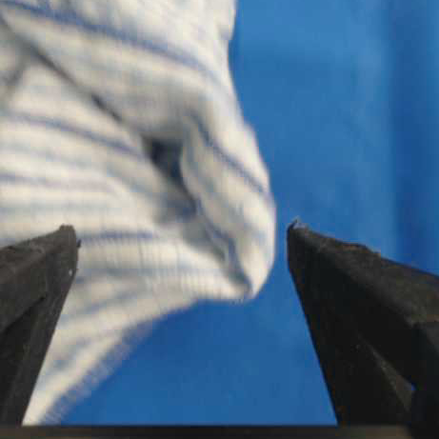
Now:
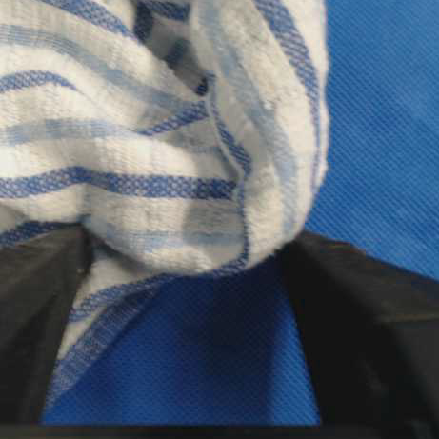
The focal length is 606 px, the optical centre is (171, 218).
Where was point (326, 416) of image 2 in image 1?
on the gripper
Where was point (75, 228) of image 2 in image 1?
moved
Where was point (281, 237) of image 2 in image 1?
moved
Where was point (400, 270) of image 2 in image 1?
on the gripper
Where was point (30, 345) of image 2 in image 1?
on the gripper
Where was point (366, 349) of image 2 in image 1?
on the gripper
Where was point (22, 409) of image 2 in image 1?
on the gripper
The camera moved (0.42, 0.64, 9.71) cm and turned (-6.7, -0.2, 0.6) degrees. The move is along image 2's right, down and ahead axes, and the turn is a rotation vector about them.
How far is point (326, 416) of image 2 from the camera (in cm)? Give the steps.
Same point in image 1: it moves with the camera, so can't triangulate
Depth by eye ≈ 12.6 cm
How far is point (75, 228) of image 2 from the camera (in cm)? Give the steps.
Same point in image 1: it moved, so can't triangulate
Depth by eye ≈ 15.9 cm
